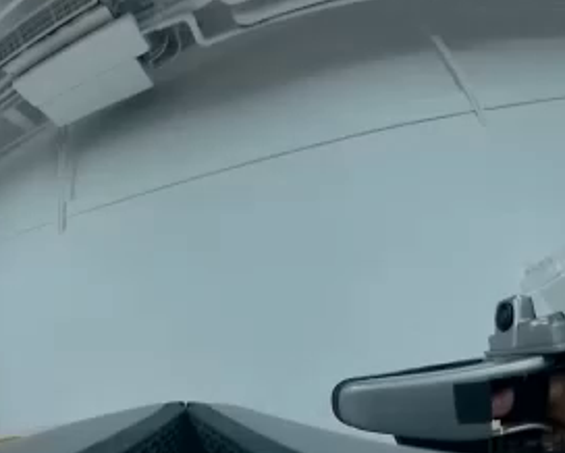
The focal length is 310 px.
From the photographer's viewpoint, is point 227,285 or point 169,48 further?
point 169,48

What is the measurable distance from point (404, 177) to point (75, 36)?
201.4 cm

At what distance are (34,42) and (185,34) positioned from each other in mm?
1077

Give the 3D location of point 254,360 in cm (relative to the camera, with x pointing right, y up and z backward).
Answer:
(-10.8, -61.7, -137.8)

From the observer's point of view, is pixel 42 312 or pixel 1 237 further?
pixel 1 237

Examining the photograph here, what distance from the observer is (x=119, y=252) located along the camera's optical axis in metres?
1.691

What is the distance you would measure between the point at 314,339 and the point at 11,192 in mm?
2771

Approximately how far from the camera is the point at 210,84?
2082 mm

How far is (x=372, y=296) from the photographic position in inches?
55.95

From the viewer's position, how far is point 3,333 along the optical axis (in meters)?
1.595

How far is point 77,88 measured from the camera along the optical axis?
5.669 feet

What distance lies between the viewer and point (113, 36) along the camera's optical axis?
4.936ft

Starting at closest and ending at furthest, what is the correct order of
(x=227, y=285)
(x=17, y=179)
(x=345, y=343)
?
(x=345, y=343), (x=227, y=285), (x=17, y=179)

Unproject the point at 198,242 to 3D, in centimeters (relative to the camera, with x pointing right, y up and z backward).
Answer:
(-44.5, -8.2, -163.8)

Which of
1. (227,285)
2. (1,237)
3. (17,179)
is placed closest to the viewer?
(227,285)

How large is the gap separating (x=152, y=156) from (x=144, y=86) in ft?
1.654

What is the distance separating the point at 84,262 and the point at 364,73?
2110mm

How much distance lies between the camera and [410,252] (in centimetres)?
146.7

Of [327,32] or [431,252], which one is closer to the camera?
[431,252]

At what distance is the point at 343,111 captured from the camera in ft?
5.926

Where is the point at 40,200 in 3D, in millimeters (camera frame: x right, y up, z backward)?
(-1880, 243, -1987)

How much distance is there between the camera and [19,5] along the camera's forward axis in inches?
56.90

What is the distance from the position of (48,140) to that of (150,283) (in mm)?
1875
